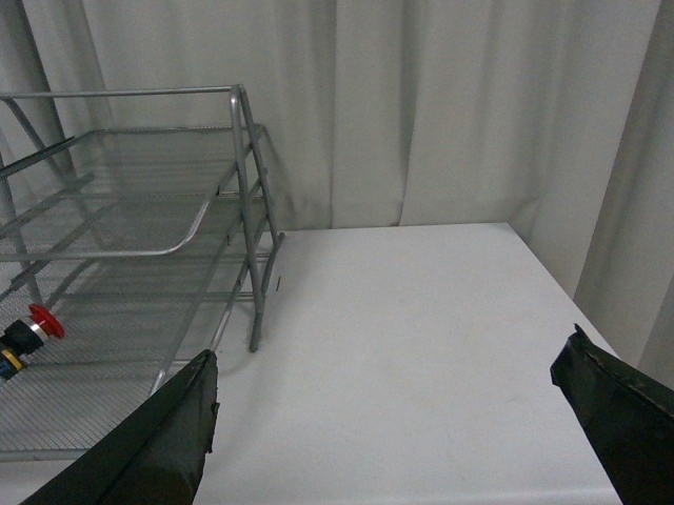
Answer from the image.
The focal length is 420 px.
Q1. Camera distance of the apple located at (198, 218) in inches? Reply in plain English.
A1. I'd need a view that shows the apple, and this one doesn't.

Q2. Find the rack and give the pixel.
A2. (244, 210)

